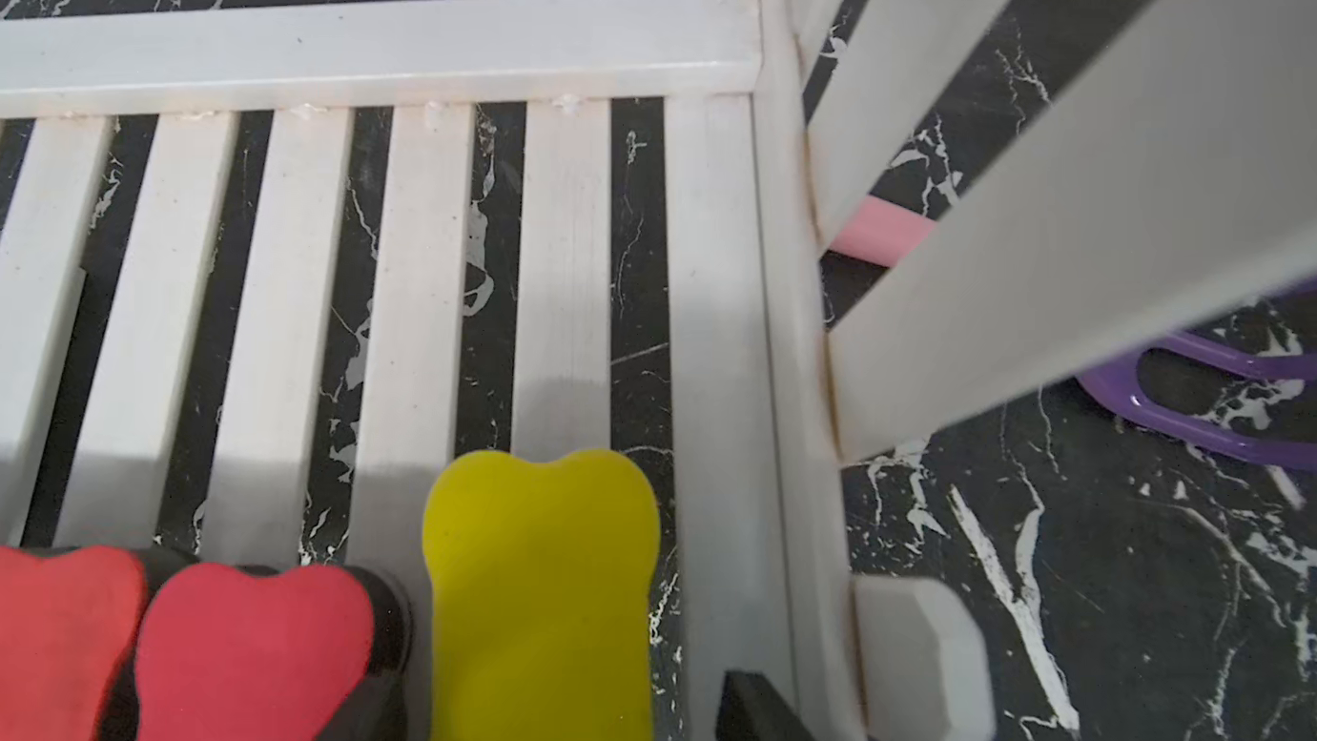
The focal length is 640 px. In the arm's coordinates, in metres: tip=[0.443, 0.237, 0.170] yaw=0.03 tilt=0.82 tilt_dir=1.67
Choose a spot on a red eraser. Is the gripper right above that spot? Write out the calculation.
Red eraser: pixel (30, 622)
Where the gripper would land: (568, 707)
Error right in the image ~ -0.089 m
Error up in the image ~ 0.010 m
Image right, in the arm's axes = (cos(yaw), sin(yaw)) = (cos(0.03), sin(0.03)) = (1.000, 0.030)
Image up, in the arm's axes = (-sin(yaw), cos(yaw)) = (-0.030, 1.000)
Move = error right * image right + error up * image up = -0.089 * (1.000, 0.030) + 0.010 * (-0.030, 1.000) = (-0.089, 0.007) m
Goal = tip + move = (0.443, 0.237) + (-0.089, 0.007) = (0.354, 0.244) m
Length of the move = sqrt((-0.089)**2 + 0.007**2) = 0.089 m
Lined up (within 0.02 m)? 0.089 >= 0.02, so no
